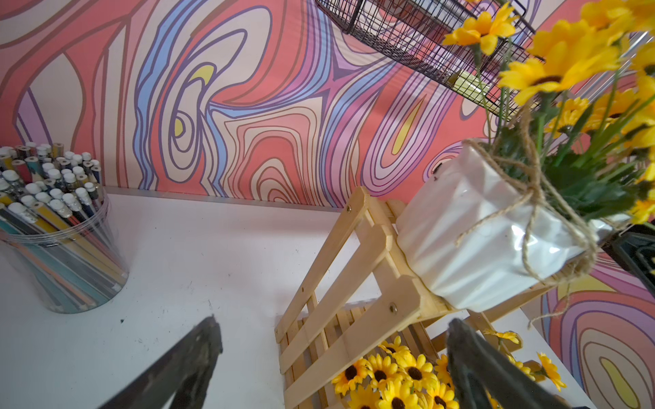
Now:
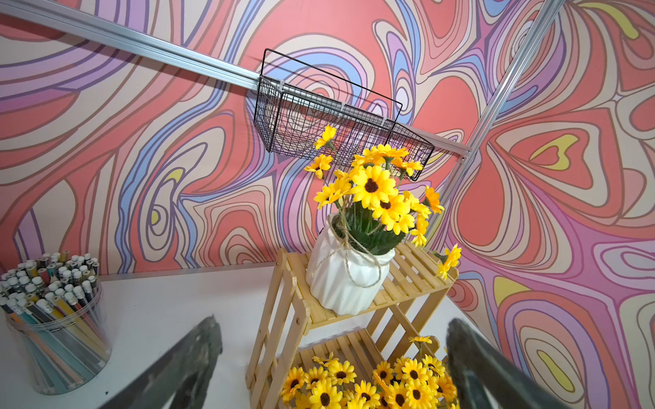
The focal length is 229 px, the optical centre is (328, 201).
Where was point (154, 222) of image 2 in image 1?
[177, 134]
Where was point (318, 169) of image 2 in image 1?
[486, 35]
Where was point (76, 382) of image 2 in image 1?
[88, 304]
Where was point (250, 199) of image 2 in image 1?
[292, 124]
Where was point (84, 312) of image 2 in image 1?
[84, 228]
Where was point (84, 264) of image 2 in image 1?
[80, 165]
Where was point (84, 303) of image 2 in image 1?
[82, 217]
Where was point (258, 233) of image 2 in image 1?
[295, 170]
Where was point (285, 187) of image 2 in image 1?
[335, 116]
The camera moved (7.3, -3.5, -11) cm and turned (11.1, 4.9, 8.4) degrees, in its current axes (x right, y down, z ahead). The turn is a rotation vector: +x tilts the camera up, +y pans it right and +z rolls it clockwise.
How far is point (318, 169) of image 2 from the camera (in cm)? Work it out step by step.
In image 1: (486, 35)
Lens distortion: small, but non-square pixels can throw off triangulation
Estimated depth ≈ 25.4 cm
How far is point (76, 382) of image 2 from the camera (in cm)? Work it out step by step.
In image 1: (88, 304)
Lens distortion: small, but non-square pixels can throw off triangulation
Estimated depth ≈ 33.9 cm
